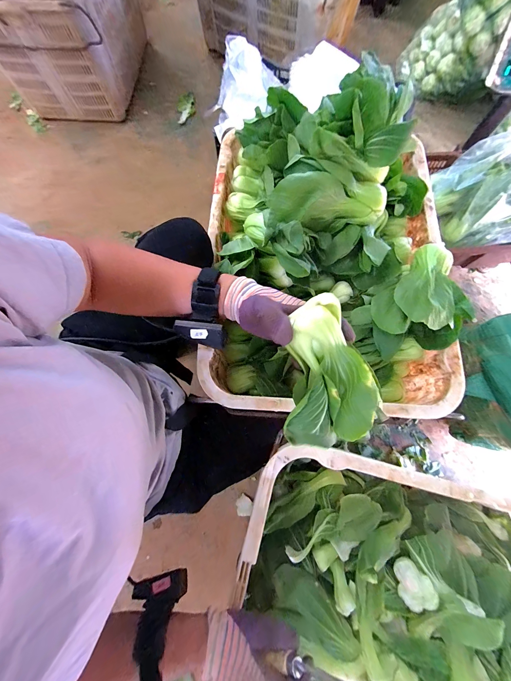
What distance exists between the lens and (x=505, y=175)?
538 millimetres

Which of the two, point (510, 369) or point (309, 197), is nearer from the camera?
point (309, 197)

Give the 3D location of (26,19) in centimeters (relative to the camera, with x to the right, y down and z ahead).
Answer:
(-71.2, -99.9, 77.7)

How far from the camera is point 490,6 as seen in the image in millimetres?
822

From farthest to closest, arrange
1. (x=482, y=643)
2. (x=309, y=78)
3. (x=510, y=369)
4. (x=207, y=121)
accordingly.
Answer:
(x=207, y=121), (x=309, y=78), (x=510, y=369), (x=482, y=643)

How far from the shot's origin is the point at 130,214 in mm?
1071

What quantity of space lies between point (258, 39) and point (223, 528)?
185.1 centimetres

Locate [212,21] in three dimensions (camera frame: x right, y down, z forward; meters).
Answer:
(-0.193, -1.434, 1.123)

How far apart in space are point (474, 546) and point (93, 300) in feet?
2.43

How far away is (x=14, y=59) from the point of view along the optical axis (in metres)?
0.86

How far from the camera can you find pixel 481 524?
0.51 metres

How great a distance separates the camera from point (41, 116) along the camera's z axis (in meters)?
1.06

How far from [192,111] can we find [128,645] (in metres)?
1.59

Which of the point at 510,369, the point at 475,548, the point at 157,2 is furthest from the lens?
the point at 157,2

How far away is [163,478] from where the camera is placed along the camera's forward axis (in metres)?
0.40

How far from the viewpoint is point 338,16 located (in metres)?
0.95

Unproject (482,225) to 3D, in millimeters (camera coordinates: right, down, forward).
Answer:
(555, -281, 610)

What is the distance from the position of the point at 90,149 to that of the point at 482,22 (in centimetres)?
152.7

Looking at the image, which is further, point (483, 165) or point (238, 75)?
point (238, 75)

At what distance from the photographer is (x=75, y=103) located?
39.87 inches

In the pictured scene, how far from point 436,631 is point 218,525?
0.52 m

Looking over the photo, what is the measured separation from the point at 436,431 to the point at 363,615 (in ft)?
1.86

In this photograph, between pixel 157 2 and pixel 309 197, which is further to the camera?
pixel 157 2
